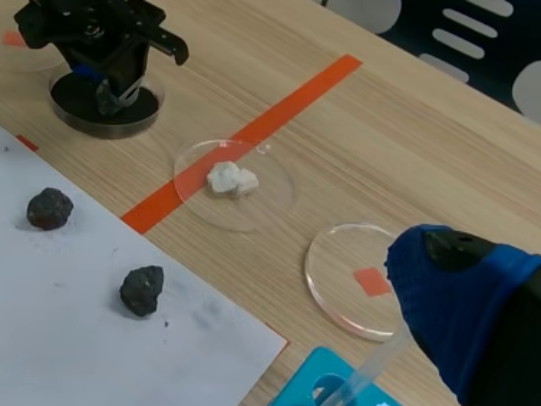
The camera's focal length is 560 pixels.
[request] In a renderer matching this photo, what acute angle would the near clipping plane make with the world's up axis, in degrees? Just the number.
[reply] 44
